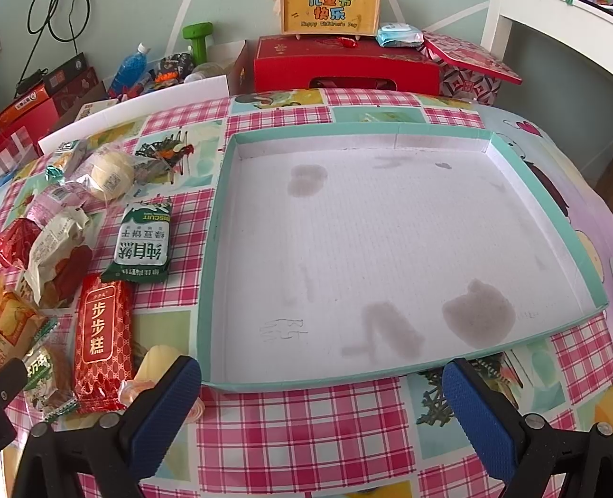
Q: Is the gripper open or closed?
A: The gripper is open.
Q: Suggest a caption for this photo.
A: Packaged snacks lie beside an empty, shallow box on a patterned tablecloth.
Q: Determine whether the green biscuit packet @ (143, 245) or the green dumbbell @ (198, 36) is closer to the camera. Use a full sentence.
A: Between the green biscuit packet @ (143, 245) and the green dumbbell @ (198, 36), the one more in the foreground is the green biscuit packet.
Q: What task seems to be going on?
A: Probably moving snacks into the box
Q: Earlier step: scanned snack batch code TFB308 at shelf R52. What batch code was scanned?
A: TFB308
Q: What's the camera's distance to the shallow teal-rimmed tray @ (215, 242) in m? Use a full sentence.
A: The shallow teal-rimmed tray @ (215, 242) lies at roughly 0.205 m from the camera.
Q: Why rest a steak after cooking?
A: Resting lets the juices settle back through the meat, so less runs out when it's cut.
